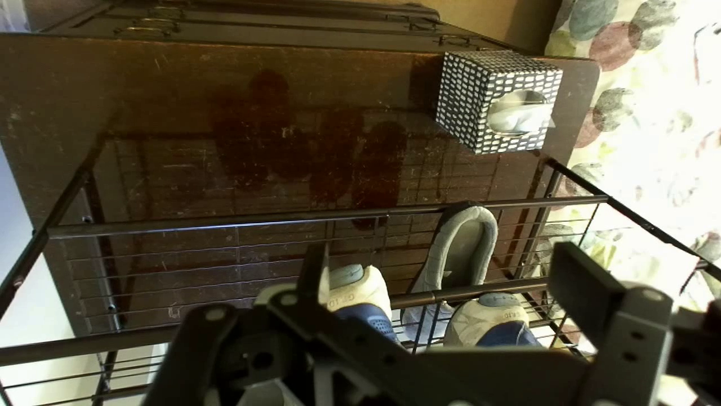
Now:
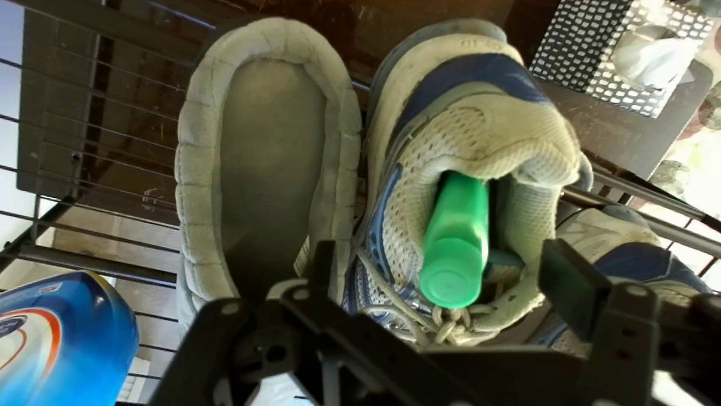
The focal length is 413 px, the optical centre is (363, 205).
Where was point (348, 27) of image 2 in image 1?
[277, 142]
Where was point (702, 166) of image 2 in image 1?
[643, 84]
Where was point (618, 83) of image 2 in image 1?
[499, 137]
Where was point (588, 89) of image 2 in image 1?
[476, 149]
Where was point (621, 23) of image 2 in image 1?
[484, 99]
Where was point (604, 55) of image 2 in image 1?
[480, 123]
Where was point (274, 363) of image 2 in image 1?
on the gripper
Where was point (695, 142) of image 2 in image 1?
[632, 65]
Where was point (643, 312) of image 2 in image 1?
on the gripper
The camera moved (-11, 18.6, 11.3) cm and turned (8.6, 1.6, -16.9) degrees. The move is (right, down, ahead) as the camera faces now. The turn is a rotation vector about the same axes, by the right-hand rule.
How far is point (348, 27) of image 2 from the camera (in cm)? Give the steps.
Match in image 1: (277, 142)
Lens distortion: small
Corrected for the turn = (277, 142) rotated by (-8.6, -1.6, 16.9) degrees = (279, 180)
Disparity in y = 180 - 27 = 153 px
Pixels from centre = 180 - 205 = -25 px
Depth = (focal length * move down - pixels from centre * move ahead) / disparity = (413 * 18.6 - (-25) * 11.3) / 153 = (7681.8 - (-282.5)) / 153 = 7964.3 / 153 = 52.1 cm
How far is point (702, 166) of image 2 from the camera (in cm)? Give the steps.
Match in image 1: (643, 84)
Lens distortion: small
Corrected for the turn = (643, 84) rotated by (-8.6, -1.6, 16.9) degrees = (635, 230)
Disparity in x = 635 - 702 = -67 px
Pixels from centre = 635 - 363 = 272 px
Depth = (focal length * move right - pixels from centre * move ahead) / disparity = (413 * (-11) - 272 * 11.3) / (-67) = (-4543 - 3073.6) / (-67) = -7616.6 / (-67) = 113.7 cm
